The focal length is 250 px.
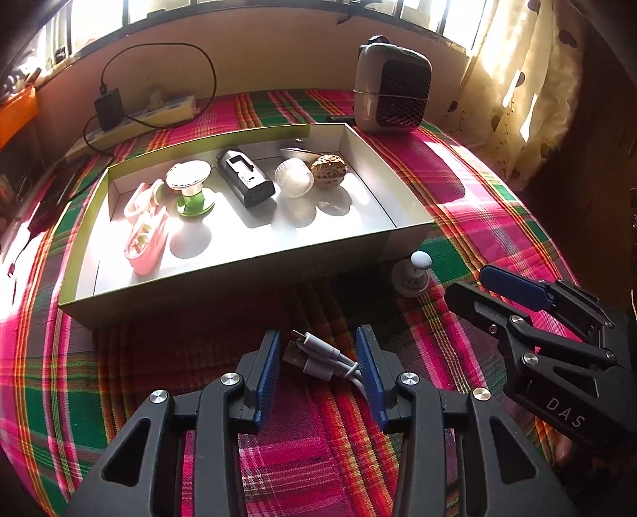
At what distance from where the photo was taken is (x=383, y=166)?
18.2 cm

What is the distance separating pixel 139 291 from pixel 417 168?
290 mm

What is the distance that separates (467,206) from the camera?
0.225 metres

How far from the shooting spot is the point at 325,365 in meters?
0.115

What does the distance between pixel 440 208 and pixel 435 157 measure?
12.5 cm

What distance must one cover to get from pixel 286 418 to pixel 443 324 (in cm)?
11.2

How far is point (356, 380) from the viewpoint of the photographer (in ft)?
0.388

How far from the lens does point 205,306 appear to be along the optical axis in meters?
0.133

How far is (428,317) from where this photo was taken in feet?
0.477

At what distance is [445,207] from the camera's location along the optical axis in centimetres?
21.7

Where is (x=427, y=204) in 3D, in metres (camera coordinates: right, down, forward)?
(0.105, -0.064, 0.214)

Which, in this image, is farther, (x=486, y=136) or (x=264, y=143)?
(x=486, y=136)

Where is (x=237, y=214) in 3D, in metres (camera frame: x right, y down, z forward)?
(-0.061, -0.042, 0.175)

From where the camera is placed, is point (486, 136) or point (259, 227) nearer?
point (259, 227)

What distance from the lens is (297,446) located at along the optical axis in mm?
97

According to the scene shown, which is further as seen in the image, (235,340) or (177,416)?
(235,340)

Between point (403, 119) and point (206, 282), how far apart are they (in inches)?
12.63
